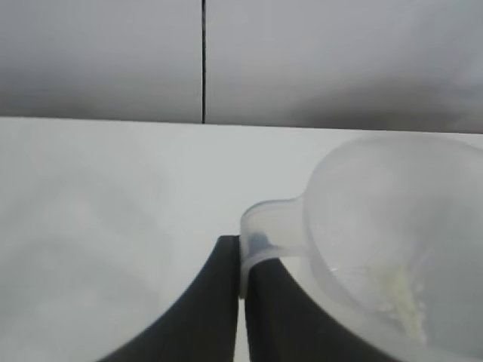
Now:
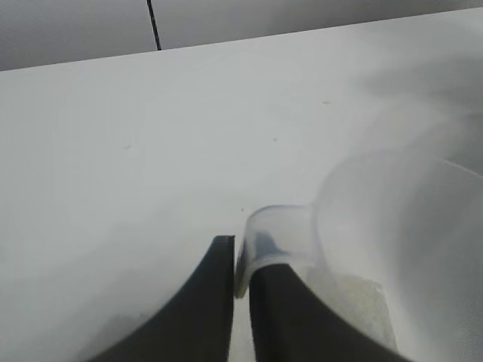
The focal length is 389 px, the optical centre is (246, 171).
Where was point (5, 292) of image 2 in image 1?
[69, 348]
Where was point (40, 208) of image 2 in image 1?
[92, 278]
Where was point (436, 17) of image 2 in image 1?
[422, 139]
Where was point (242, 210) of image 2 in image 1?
hidden
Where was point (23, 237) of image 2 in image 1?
[80, 303]
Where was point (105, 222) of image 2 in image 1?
[138, 302]
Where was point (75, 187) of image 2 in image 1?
[118, 263]
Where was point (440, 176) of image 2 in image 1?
[375, 308]
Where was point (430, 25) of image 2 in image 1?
[415, 147]
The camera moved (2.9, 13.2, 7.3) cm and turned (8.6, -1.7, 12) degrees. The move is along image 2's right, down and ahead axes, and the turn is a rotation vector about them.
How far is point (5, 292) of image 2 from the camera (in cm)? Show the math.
Same point in image 1: (69, 348)
Lens distortion: small
Corrected for the turn = (69, 348) rotated by (-8.6, 1.7, -12) degrees = (117, 457)
Parallax in y = 457 - 292 = 165 px
Pixels from centre = 457 - 171 = 286 px
Depth = (focal length * move down - pixels from centre * move ahead) / parallax = (389 * 13.2 - 286 * 7.3) / 165 = (5134.8 - 2087.8) / 165 = 3047 / 165 = 18.5 cm
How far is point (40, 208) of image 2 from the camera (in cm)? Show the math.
Same point in image 1: (92, 278)
Lens distortion: small
Corrected for the turn = (92, 278) rotated by (-8.6, 1.7, -12) degrees = (129, 373)
Parallax in y = 373 - 208 = 165 px
Pixels from centre = 373 - 171 = 202 px
Depth = (focal length * move down - pixels from centre * move ahead) / parallax = (389 * 13.2 - 202 * 7.3) / 165 = (5134.8 - 1474.6) / 165 = 3660.2 / 165 = 22.2 cm
